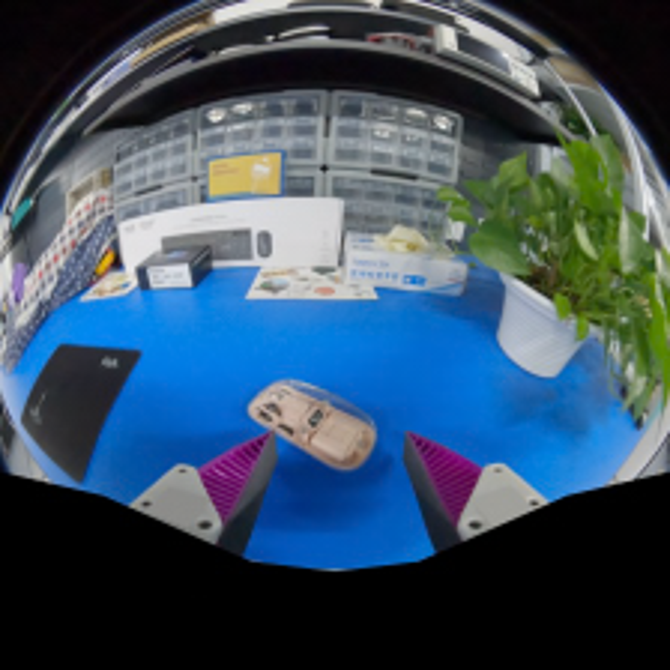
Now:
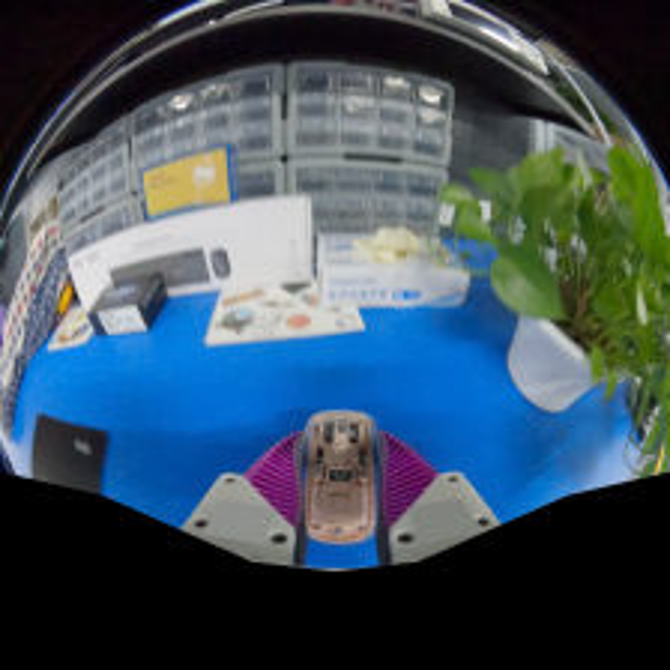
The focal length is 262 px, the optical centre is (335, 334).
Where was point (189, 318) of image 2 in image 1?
[231, 284]
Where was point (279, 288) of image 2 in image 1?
[310, 270]
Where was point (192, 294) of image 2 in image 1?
[235, 267]
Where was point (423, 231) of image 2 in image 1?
[433, 237]
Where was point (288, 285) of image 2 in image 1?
[318, 268]
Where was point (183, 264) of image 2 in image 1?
[232, 241]
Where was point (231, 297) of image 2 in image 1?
[270, 272]
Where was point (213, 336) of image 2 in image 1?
[253, 295]
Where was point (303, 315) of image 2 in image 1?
[329, 287]
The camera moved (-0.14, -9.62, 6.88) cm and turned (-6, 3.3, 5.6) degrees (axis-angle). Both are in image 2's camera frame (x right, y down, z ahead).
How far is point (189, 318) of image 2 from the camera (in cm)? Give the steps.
In image 1: (231, 284)
Lens distortion: too large to triangulate
Depth by eye ≈ 35.6 cm
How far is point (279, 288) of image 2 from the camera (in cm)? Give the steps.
In image 1: (310, 270)
Lens distortion: small
With the camera's turn undone = (310, 270) rotated by (6, -3.3, -5.6) degrees = (286, 243)
Parallax in y = 243 − 288 = -45 px
Pixels from centre = 243 − 334 = -91 px
Depth = (focal length × move down − pixels from centre × move ahead) ÷ parallax = (262 × (-9.62) − (-91) × 6.88) ÷ (-45) = (-2520.44 − (-626.08)) ÷ (-45) = -1894.36 ÷ (-45) = 42.1 cm
